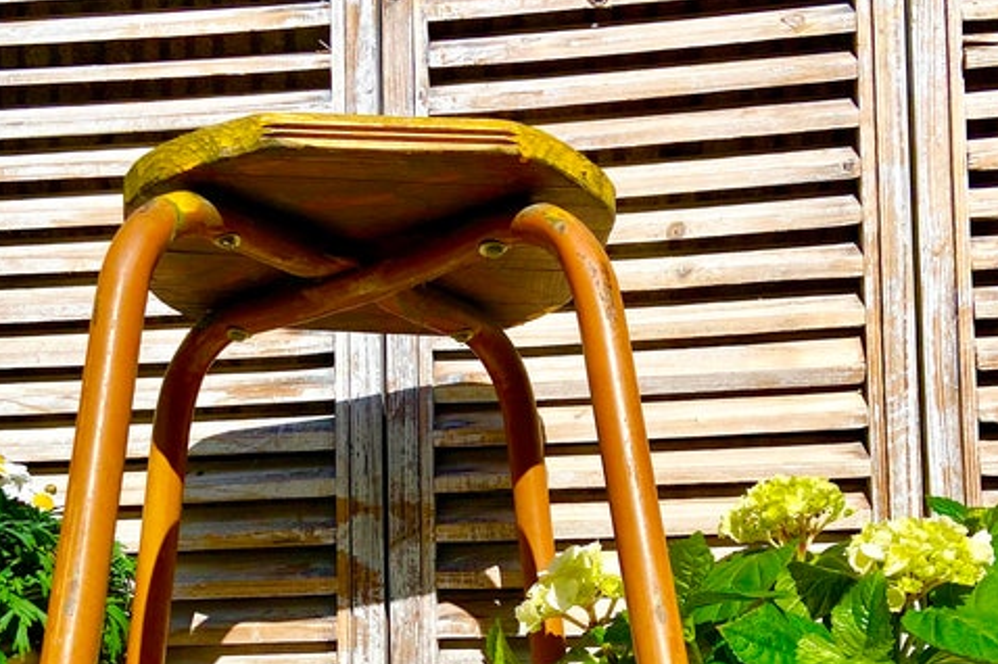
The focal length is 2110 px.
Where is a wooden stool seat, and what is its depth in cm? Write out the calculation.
Pixel: (368, 207)
Endpoints: (126, 203), (614, 207)
Apparent span = sqrt((614 - 126)**2 + (207 - 203)**2) = 488 px
Physical span ~ 26.1 cm
Depth = focal length * physical span / apparent span = 2110 * 26.1 / 488 = 112.9 cm
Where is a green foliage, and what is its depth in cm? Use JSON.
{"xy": [840, 650], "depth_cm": 117.7}
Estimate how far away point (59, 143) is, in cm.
152.0
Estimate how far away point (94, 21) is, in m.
1.508
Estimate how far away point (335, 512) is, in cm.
147.5
